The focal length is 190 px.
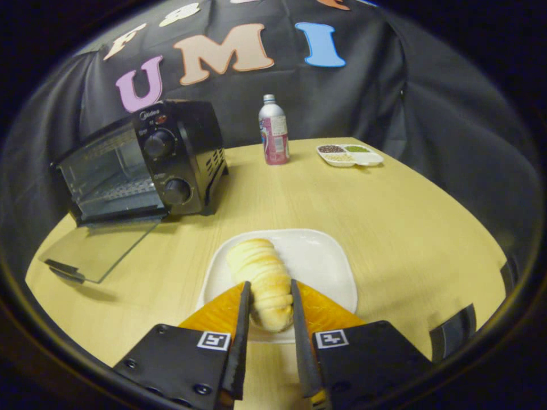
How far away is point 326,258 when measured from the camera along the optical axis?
0.638 ft

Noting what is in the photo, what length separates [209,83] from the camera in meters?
0.539

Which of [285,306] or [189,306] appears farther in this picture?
[189,306]

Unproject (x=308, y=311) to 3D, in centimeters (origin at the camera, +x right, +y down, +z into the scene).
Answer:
(2.1, 7.4, 9.4)

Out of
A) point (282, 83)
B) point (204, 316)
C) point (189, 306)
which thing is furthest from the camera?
point (282, 83)

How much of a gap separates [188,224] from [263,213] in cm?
12.4

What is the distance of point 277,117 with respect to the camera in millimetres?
396

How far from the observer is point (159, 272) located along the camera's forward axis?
0.646 feet

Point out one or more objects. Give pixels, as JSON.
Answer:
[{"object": "toaster oven", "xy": [139, 162]}, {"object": "bread roll", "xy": [262, 276]}]

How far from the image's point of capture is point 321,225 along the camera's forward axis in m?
0.258

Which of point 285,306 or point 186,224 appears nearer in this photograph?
point 285,306

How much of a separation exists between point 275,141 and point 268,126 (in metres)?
0.046

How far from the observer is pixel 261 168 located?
458 mm

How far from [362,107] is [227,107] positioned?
539mm

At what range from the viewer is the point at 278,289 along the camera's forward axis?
4.91 inches

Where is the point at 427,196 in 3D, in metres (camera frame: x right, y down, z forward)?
(0.320, -0.026, 0.291)

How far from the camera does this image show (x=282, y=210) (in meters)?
0.296

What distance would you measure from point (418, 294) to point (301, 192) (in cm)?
27.0
